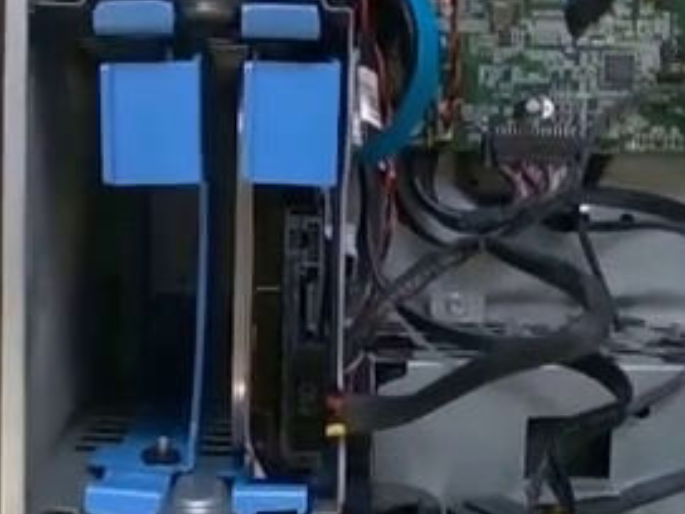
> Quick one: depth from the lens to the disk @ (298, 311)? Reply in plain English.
Maybe 22.1 cm.
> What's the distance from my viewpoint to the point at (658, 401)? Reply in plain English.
I'd estimate 28.4 cm.
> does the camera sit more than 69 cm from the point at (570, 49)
No
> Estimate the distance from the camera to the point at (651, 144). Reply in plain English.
Approximately 36.3 cm.
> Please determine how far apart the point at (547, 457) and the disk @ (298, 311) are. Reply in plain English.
Close to 9.8 cm.
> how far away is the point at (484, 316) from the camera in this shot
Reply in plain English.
I'd say 37.0 cm.
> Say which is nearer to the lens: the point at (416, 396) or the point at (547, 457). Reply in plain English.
It's the point at (416, 396).
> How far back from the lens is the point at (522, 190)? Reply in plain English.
Approximately 35.2 cm.
